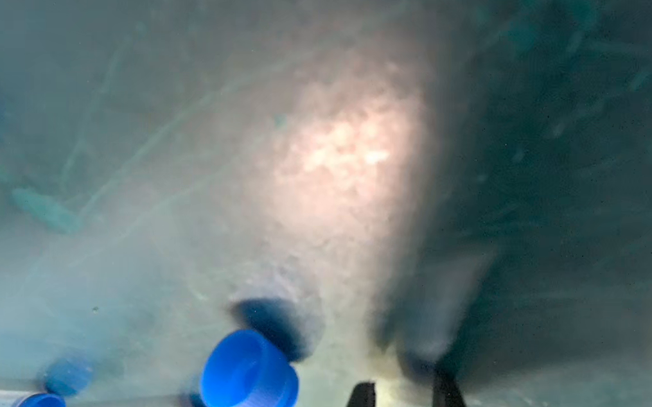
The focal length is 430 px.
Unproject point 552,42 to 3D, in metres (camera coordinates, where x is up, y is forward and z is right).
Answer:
(0.015, 0.038, 0.022)

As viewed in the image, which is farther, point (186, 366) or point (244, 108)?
point (186, 366)

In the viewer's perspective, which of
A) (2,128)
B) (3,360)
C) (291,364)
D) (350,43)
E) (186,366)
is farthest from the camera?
(3,360)

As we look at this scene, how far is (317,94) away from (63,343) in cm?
14.4

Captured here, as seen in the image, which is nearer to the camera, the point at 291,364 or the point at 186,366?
the point at 291,364

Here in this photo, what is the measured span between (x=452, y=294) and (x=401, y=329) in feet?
0.06

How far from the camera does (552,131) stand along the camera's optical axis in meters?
0.04

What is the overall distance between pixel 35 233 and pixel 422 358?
3.47 inches

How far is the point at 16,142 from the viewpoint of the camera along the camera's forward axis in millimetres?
83

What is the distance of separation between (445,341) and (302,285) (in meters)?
0.03

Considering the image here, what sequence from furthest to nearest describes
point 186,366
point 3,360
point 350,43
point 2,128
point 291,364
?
point 3,360 → point 186,366 → point 291,364 → point 2,128 → point 350,43

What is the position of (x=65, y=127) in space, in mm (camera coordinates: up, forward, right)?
(12, 76, -40)

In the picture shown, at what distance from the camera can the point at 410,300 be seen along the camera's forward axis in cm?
7.7

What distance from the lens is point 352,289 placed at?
0.265 feet

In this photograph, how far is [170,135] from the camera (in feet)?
0.22

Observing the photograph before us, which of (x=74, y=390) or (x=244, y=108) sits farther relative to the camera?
(x=74, y=390)

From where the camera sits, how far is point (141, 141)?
0.234ft

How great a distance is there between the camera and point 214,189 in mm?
73

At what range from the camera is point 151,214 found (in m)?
0.09

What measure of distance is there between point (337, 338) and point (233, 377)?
0.02 metres

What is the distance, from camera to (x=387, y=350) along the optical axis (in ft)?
0.30

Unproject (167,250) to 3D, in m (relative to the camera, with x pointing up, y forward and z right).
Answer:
(-0.008, 0.093, -0.030)

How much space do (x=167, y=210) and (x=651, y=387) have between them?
0.09m
